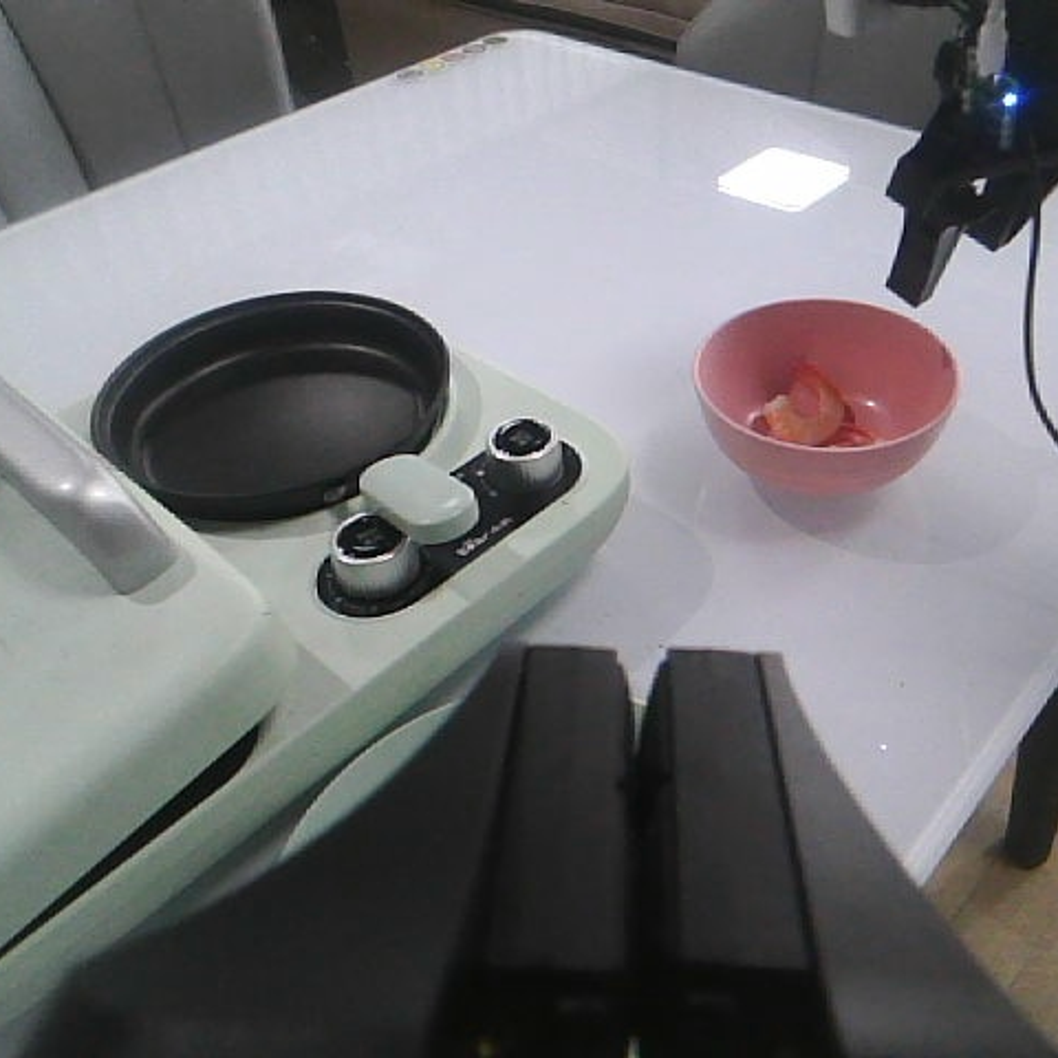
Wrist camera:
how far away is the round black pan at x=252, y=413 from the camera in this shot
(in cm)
55.2 cm
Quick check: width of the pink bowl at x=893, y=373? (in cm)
12.8 cm
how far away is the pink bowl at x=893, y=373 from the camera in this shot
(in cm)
59.0 cm
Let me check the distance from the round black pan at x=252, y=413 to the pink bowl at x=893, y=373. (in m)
0.338 m
